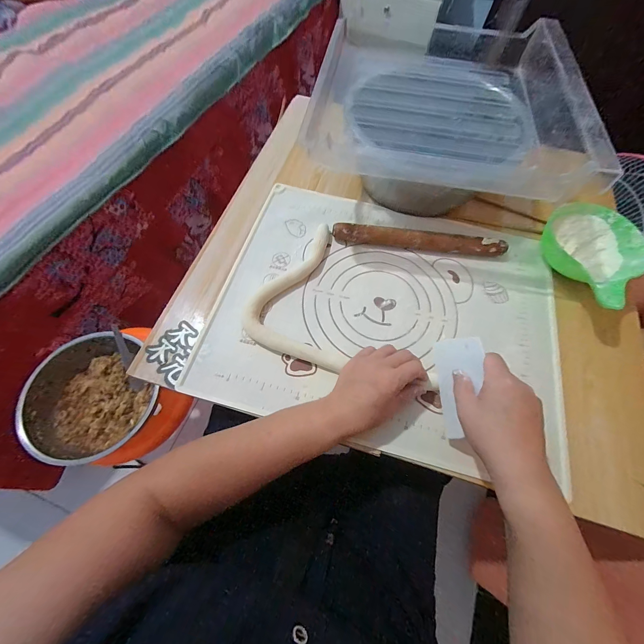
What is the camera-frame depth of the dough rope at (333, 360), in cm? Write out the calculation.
Edges: (319, 226), (437, 391)
Actual span across the line of sight ≈ 29.4 cm
Span in pixels = √((437 - 319)² + (391 - 226)²) = 203 px
Focal length ≈ 280 px
Depth = focal length · actual span / span in pixels = 280 · 29.4 / 203 = 40.6 cm
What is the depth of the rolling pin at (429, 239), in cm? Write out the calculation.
Edges: (330, 233), (507, 248)
Actual span across the line of sight ≈ 29.3 cm
Span in pixels = √((507 - 330)² + (248 - 233)²) = 178 px
Depth = focal length · actual span / span in pixels = 280 · 29.3 / 178 = 46.1 cm
